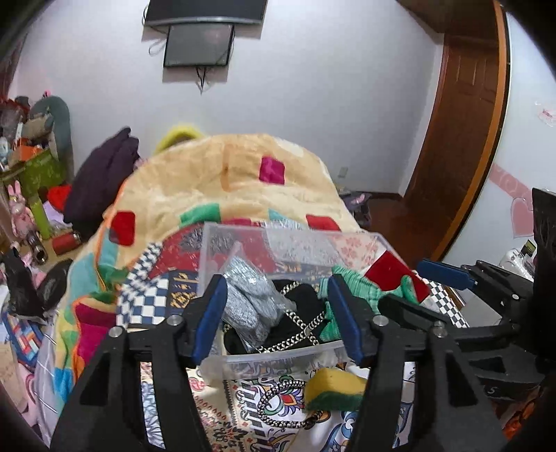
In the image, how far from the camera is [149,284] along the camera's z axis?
231 millimetres

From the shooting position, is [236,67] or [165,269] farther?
[236,67]

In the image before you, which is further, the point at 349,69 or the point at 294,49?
the point at 349,69

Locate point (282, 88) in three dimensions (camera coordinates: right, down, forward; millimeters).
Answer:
(25, -893, 1201)

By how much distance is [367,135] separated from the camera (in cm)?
157.1

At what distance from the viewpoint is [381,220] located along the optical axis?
167.4 centimetres

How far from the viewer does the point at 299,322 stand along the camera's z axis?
0.189 m

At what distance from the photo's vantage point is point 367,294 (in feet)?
0.590

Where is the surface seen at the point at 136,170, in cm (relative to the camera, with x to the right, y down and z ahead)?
(-45.8, -17.5, 56.4)

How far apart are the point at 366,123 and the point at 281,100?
2.423 feet

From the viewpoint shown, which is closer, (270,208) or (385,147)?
(270,208)

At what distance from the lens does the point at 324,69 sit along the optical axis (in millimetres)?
1167

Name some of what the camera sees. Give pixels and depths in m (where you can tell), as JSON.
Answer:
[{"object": "silver glittery pouch", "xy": [243, 299], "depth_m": 0.180}, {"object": "clear plastic bin", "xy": [278, 355]}, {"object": "wooden door", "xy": [462, 132]}, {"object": "black-and-white cord", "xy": [278, 407]}, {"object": "chain", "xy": [302, 323]}, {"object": "yellow-green sponge", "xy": [334, 389], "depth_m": 0.127}]

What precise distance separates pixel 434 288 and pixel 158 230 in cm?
62.4

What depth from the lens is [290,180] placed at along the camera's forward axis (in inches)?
26.38

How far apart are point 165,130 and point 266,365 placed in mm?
1437

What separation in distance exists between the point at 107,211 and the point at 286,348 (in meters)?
0.618

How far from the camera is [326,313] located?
0.201 meters
